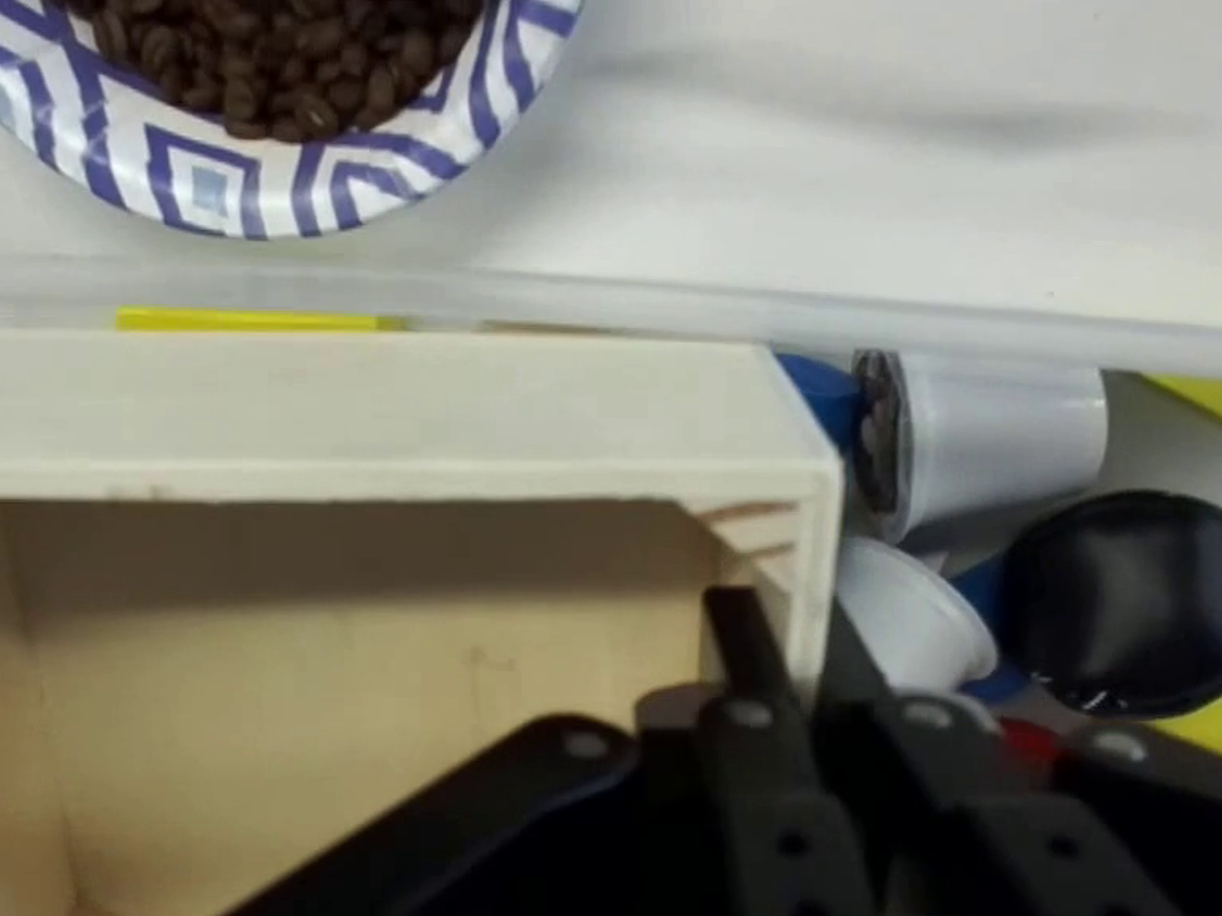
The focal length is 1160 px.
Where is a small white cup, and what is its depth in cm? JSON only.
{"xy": [986, 431], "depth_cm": 24.6}
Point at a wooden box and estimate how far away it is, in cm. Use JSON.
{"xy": [170, 582], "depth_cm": 20.6}
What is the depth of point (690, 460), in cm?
14.0
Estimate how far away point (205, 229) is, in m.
0.253
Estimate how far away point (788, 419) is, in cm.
15.4
